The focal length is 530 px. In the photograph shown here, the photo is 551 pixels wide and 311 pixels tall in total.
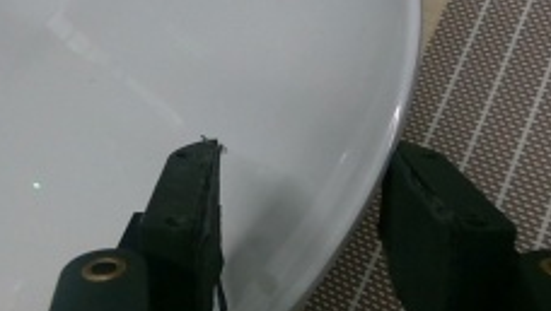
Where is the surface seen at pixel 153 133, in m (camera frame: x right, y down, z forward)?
(-0.037, -0.007, 0.159)

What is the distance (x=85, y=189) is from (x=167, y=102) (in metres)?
0.036

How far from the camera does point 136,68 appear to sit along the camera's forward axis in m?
0.168

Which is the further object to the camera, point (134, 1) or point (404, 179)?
point (134, 1)

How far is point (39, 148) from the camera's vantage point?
0.169 metres

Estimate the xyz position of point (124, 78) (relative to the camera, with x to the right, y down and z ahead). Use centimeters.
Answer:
(-4.9, -2.5, 16.9)

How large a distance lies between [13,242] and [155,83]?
0.211 feet

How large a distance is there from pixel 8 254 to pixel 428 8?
0.160 metres

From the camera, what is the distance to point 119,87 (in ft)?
0.553

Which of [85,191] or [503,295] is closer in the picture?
[503,295]

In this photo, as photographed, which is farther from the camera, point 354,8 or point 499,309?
point 354,8

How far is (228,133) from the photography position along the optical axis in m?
0.137

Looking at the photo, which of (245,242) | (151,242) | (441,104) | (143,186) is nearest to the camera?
(151,242)

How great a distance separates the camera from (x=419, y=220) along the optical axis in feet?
0.271

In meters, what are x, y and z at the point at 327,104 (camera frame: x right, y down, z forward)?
(0.011, -0.011, 0.113)

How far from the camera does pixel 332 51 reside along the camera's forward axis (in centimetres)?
11.7

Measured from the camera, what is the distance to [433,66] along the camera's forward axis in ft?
0.581

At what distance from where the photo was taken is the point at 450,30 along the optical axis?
181mm

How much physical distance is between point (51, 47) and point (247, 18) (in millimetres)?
81

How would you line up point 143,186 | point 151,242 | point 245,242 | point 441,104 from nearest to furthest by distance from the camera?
point 151,242, point 245,242, point 143,186, point 441,104

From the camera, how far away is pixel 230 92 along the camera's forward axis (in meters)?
0.144

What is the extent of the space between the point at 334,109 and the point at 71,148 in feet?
0.315
